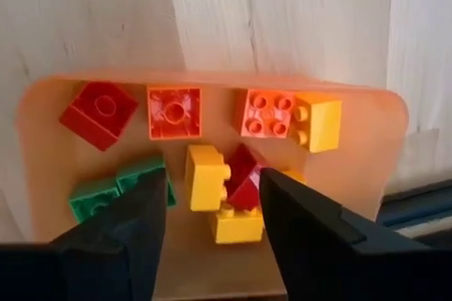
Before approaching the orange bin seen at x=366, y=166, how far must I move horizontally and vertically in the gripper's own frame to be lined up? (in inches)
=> The alignment correction needed for the orange bin seen at x=366, y=166 in the end effector's frame is 4 in to the right and 1 in down.
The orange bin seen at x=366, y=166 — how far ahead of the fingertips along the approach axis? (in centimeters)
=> 6 cm from the fingertips.
